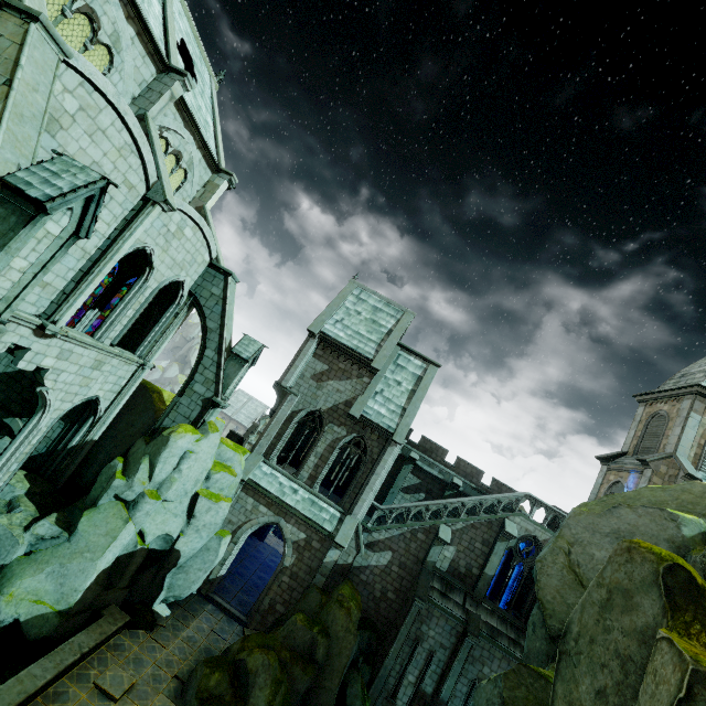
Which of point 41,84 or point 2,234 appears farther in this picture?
point 41,84

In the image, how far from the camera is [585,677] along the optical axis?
195 inches

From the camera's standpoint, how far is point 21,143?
741 cm

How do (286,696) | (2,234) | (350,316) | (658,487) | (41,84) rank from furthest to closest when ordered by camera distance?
(350,316) > (286,696) > (658,487) > (41,84) > (2,234)

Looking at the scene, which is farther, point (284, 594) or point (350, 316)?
point (350, 316)

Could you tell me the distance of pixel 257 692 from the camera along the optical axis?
44.3 feet

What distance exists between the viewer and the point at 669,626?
4246mm

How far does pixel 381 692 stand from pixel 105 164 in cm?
2624

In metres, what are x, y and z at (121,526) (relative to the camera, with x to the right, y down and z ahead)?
(-9.23, 6.94, 14.10)

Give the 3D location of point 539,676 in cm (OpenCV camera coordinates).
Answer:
(385, 667, 728)

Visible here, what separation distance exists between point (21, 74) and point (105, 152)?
4397 millimetres

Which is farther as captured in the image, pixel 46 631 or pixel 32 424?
pixel 32 424

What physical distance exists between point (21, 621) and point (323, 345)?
17.8 metres

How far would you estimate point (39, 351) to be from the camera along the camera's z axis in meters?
12.8

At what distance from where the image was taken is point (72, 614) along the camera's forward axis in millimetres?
12812

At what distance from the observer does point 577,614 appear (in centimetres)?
551

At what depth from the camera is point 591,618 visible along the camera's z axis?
5.26m

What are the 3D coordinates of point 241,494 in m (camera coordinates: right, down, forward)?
(-6.56, 8.30, 20.67)

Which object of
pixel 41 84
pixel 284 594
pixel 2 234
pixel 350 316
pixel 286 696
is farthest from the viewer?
pixel 350 316

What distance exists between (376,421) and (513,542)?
1076 cm

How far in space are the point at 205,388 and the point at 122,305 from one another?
17.0 ft

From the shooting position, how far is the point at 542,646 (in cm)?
999

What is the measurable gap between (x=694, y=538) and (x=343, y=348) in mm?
17609
